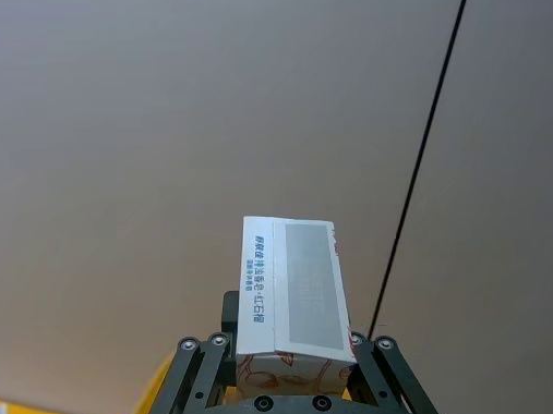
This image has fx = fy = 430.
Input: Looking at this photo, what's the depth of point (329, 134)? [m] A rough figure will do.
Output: About 0.37 m.
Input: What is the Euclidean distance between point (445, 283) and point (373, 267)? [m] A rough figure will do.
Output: About 0.07 m.
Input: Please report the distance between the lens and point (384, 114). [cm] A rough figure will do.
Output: About 36 cm.
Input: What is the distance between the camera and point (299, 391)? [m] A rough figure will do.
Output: About 0.14 m.
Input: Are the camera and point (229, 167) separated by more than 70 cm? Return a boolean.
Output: False
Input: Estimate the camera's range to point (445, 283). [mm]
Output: About 397 mm.
